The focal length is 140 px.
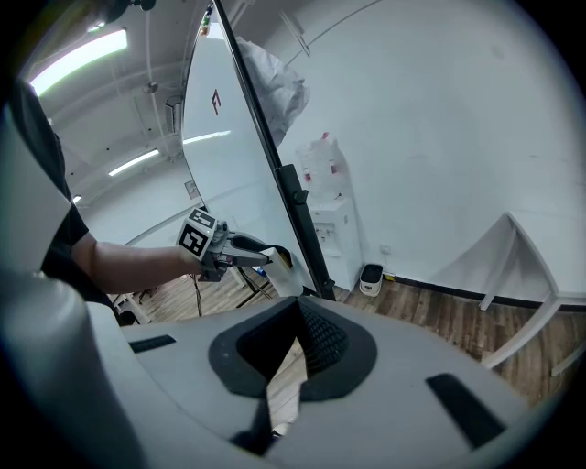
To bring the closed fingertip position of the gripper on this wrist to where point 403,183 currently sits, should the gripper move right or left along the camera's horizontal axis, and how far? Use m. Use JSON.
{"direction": "right", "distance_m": 0.729}

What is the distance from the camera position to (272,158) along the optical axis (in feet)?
0.725

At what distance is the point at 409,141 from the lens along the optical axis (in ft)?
1.964

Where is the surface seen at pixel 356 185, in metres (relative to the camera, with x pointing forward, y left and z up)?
(1.002, -0.481, 0.366)

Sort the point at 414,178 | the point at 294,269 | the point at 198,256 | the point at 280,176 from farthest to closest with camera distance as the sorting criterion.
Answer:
1. the point at 414,178
2. the point at 294,269
3. the point at 198,256
4. the point at 280,176

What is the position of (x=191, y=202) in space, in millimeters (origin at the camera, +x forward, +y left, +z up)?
(3729, 3274, 925)

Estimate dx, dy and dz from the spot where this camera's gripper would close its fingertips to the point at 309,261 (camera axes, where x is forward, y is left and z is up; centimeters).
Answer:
(17.4, -3.7, -0.8)

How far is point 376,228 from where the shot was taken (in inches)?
41.58

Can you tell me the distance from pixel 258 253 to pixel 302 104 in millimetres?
292

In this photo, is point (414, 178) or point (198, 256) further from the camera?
point (414, 178)

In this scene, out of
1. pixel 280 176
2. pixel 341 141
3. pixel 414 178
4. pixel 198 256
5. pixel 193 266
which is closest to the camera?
pixel 280 176

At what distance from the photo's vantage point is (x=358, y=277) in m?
1.308

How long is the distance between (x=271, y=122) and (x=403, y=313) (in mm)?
1416

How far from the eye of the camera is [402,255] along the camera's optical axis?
3.240 feet

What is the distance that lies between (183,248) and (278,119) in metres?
0.310

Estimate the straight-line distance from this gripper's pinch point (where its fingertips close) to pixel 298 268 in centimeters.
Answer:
25.5

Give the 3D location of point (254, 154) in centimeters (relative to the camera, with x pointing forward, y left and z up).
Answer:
(25.2, 8.3, 15.8)

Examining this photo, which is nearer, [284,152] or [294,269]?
[294,269]

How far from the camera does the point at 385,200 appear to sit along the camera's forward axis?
0.899 m

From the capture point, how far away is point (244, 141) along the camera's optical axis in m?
0.252

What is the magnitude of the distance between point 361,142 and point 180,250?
112.2cm

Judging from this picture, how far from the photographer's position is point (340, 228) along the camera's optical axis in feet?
3.363

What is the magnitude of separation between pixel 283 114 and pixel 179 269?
38.8cm

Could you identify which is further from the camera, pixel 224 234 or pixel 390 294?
pixel 390 294

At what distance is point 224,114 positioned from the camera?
252mm

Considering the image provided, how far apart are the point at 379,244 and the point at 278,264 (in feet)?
3.628

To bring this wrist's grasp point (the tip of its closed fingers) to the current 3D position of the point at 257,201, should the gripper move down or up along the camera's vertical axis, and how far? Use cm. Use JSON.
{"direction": "up", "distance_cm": 13.2}
